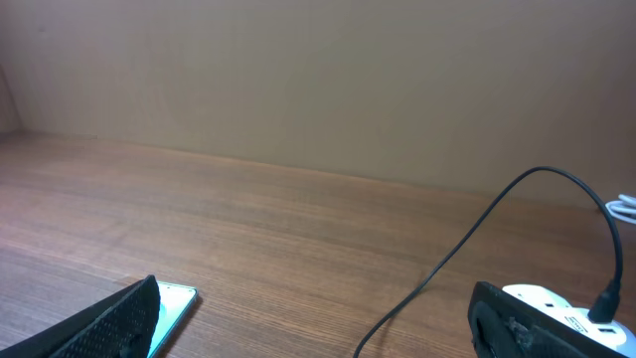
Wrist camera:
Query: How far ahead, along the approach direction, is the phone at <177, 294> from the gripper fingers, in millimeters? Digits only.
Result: 178
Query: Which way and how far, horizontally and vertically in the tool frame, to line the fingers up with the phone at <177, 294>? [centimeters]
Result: 14.3 left, 17.6 down
